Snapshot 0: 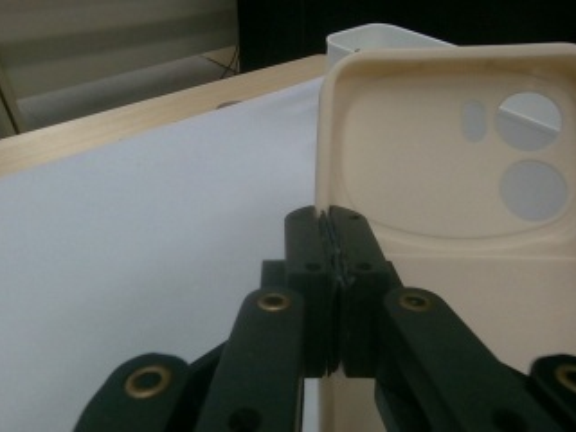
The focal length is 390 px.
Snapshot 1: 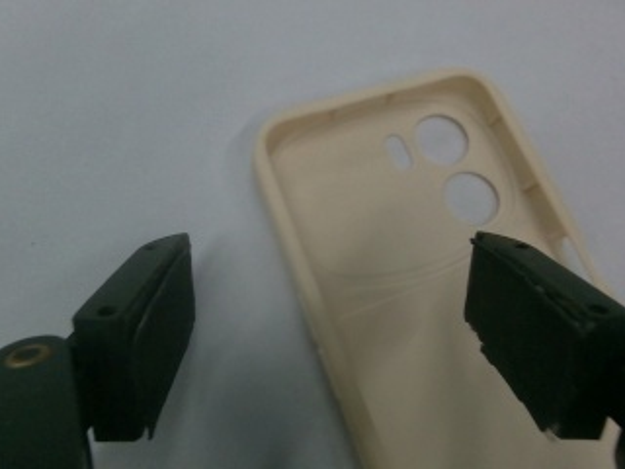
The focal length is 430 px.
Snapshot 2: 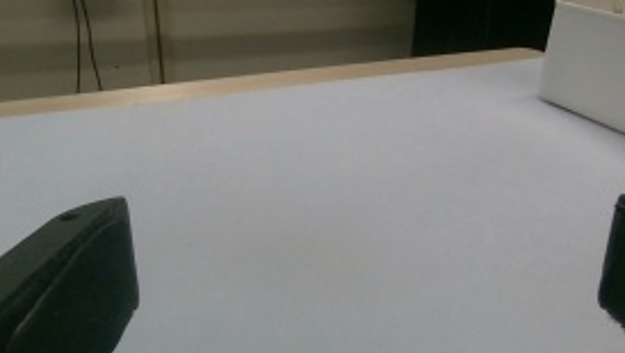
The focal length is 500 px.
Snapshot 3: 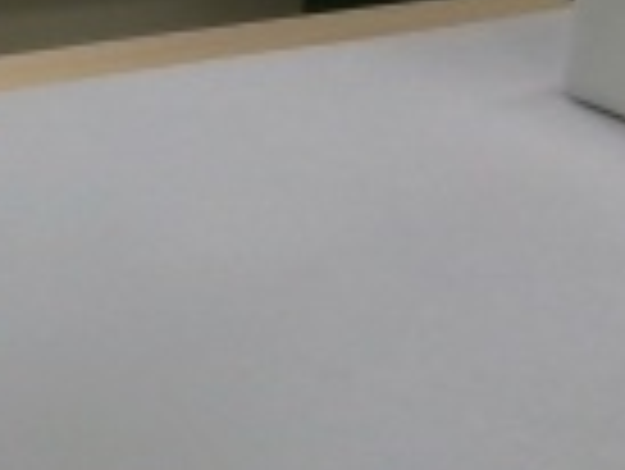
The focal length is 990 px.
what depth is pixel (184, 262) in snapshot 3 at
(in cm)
32.3 cm
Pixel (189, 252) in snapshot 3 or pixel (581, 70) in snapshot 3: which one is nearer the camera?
pixel (189, 252) in snapshot 3
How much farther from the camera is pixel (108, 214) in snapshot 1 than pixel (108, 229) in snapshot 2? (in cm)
3.3 cm
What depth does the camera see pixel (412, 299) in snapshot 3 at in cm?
32.3 cm
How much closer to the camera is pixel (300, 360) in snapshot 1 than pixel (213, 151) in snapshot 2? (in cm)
24.3 cm
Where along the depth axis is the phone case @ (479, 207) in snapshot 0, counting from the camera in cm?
10.4 cm
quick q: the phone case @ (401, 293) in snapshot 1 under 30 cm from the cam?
yes
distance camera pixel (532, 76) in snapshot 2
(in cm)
55.0 cm
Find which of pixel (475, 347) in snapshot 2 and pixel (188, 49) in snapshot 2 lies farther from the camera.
pixel (188, 49) in snapshot 2
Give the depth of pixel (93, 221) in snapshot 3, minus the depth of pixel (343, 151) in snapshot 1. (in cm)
20.6 cm
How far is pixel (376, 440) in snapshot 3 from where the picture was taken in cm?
25.9 cm
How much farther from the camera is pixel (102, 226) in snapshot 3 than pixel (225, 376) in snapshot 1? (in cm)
23.0 cm
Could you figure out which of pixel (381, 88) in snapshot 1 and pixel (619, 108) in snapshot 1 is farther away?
pixel (619, 108) in snapshot 1
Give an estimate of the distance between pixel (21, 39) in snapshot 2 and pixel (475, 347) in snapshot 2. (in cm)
140.5 cm
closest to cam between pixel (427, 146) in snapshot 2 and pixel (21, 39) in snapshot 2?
pixel (427, 146) in snapshot 2
